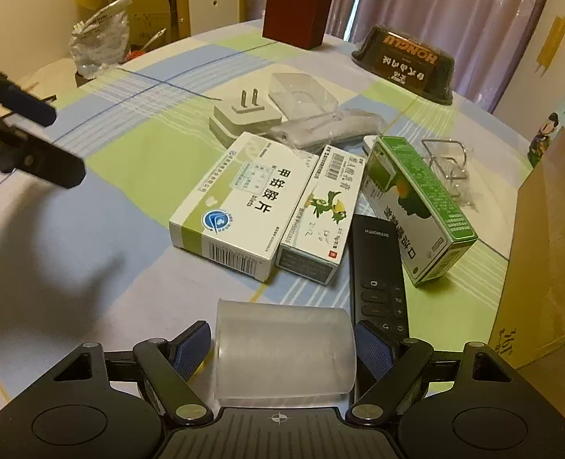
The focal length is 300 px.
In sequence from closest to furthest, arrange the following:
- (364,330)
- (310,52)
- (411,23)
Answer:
(364,330), (310,52), (411,23)

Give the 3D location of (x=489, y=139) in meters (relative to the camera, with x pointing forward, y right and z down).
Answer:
(0.423, 0.364, -0.167)

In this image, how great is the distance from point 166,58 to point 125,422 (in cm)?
51.8

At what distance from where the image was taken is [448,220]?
18.0 cm

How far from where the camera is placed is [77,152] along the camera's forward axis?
0.249 meters

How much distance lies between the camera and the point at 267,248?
0.179 meters

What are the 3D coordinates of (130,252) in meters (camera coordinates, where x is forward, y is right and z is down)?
(0.190, -0.106, 0.015)

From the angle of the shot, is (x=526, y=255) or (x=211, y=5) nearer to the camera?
(x=526, y=255)

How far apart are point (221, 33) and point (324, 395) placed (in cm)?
64.4

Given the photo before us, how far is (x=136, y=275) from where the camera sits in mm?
180

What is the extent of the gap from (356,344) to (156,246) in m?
0.148

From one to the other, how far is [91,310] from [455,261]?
254mm

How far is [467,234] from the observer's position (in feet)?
0.574

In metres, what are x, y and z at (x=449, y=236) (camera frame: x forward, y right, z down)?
(0.173, 0.108, 0.003)

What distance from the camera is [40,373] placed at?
4.87 inches

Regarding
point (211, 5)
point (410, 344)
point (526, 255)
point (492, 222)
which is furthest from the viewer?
point (211, 5)

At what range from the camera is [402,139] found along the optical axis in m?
0.239

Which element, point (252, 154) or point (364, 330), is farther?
point (252, 154)

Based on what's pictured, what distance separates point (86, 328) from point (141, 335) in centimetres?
3.9

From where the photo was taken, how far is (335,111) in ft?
1.038

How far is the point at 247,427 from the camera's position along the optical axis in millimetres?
50

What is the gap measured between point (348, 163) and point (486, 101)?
1.370 meters

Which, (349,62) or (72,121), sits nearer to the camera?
(72,121)
